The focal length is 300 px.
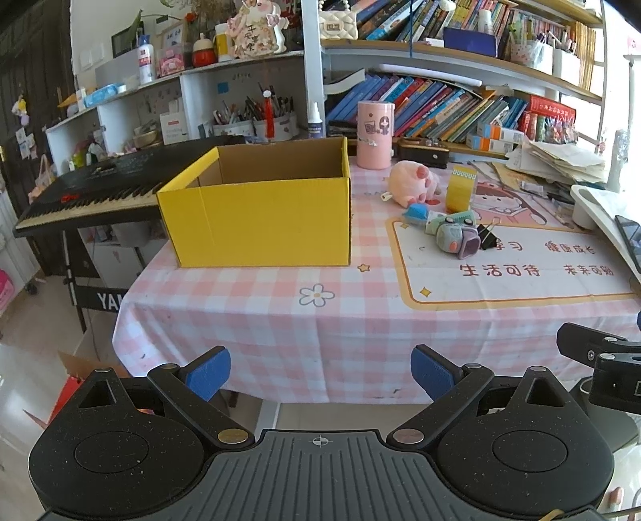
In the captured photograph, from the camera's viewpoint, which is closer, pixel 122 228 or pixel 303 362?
pixel 303 362

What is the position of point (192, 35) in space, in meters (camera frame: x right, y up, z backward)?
(-0.438, 0.815, -0.694)

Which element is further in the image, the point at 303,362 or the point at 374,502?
the point at 303,362

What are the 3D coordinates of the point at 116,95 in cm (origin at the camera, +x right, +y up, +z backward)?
(-72.6, 63.9, -72.4)

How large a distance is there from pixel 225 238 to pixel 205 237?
0.028 m

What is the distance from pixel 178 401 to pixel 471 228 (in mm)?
402

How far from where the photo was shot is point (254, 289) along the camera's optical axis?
0.350 meters

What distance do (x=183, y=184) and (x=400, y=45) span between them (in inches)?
24.97

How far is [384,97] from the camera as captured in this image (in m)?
0.725

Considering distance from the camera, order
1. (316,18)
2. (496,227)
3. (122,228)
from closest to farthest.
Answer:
(496,227) → (316,18) → (122,228)

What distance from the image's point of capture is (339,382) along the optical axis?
38.6cm

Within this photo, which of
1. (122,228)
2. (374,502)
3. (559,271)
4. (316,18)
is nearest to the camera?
(374,502)

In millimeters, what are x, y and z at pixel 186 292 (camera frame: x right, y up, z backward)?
(-171, -21, -349)

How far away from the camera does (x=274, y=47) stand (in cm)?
58.0

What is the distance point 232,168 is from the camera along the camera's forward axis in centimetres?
50.4

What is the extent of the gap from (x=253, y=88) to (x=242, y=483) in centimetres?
113.3

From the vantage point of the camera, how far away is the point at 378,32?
58.7 centimetres

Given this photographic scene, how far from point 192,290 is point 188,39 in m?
0.943

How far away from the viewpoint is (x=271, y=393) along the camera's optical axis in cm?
42.8

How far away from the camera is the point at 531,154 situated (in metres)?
0.639

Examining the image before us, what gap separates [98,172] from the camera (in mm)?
752

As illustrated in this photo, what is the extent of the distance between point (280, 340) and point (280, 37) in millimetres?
721

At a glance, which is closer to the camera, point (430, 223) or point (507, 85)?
point (430, 223)
